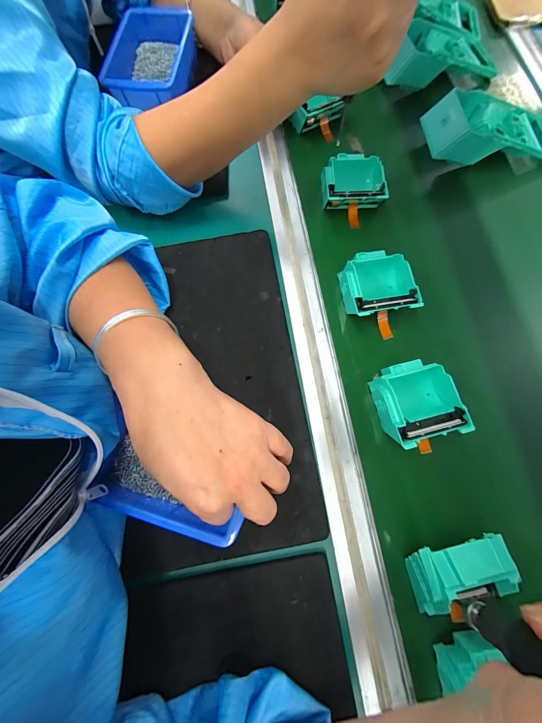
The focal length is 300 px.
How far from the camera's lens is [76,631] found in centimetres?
18.9

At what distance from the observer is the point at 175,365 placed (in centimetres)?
20.7

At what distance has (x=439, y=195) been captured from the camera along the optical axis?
40.3 centimetres

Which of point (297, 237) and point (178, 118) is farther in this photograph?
point (297, 237)

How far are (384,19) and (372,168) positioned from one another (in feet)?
0.618

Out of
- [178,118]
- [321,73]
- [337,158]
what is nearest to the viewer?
[321,73]

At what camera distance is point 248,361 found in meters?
0.324

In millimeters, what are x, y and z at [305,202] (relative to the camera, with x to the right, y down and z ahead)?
(52, -232, 423)

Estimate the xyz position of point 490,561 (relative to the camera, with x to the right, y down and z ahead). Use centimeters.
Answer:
(17.1, 15.4, 22.8)

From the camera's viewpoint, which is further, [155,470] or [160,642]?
[160,642]

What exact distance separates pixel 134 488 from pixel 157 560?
0.230ft

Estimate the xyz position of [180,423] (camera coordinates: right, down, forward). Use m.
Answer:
(-0.059, 0.040, 0.202)

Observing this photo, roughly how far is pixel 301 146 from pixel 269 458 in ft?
1.455

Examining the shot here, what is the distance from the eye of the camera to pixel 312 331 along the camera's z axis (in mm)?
341

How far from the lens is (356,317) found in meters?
0.351

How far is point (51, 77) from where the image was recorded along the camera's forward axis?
0.912 ft

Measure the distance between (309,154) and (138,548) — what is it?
1.733 ft

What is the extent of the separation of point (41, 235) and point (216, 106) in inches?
7.77

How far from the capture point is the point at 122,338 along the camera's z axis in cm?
21.8

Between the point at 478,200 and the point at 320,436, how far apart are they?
0.387 meters

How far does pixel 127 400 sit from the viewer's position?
0.658 feet

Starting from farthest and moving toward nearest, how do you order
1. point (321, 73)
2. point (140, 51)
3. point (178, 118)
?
point (140, 51) → point (178, 118) → point (321, 73)

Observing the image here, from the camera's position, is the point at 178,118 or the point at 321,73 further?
the point at 178,118
